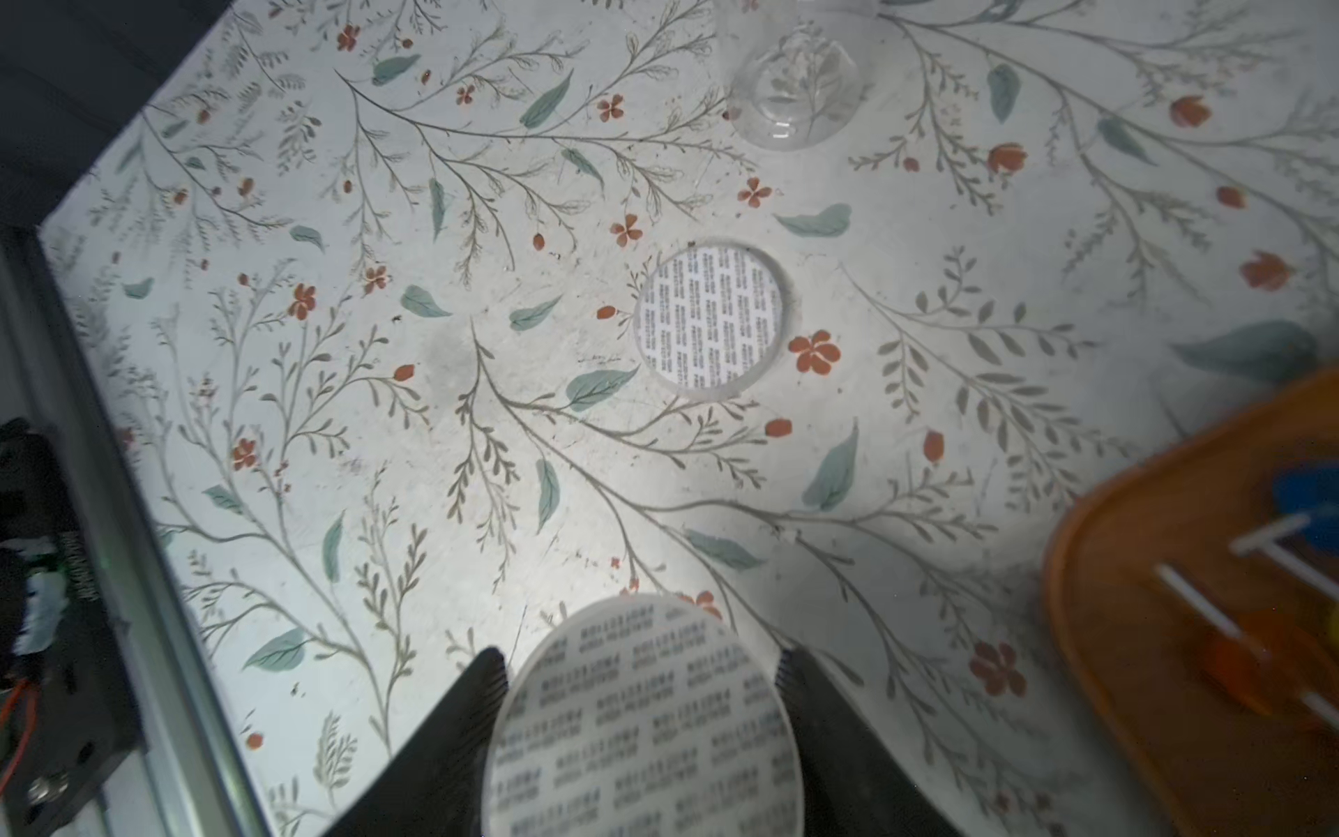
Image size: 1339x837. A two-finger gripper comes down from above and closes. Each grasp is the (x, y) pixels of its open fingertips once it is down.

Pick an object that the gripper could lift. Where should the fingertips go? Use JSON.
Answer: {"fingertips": [[619, 364], [806, 285]]}

